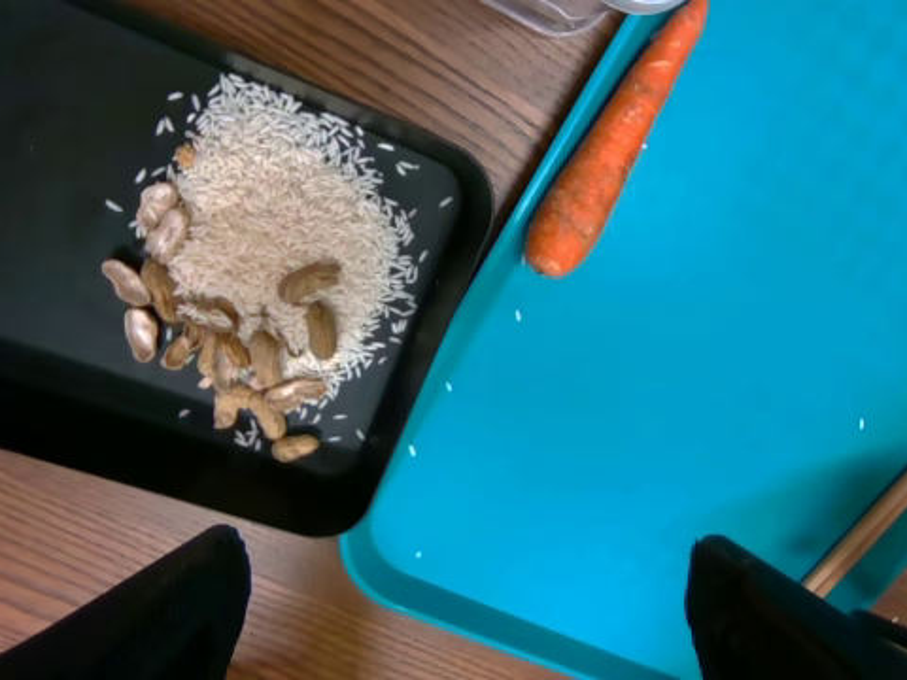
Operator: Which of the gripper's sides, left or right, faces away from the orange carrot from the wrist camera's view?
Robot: left
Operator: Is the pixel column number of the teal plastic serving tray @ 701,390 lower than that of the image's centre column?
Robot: no
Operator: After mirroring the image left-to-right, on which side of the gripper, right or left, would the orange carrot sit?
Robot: left
